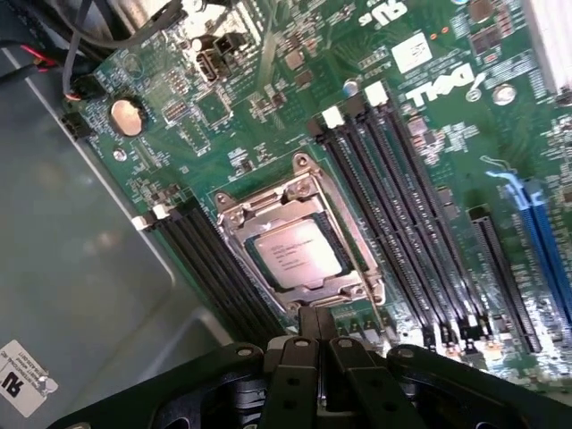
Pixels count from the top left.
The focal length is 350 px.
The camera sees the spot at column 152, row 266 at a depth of 231 millimeters.
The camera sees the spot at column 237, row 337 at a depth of 261 millimeters.
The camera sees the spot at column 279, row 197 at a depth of 189 millimeters.
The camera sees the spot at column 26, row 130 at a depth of 189 millimeters.
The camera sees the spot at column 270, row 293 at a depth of 227 millimeters.
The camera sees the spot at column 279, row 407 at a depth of 74 millimeters.
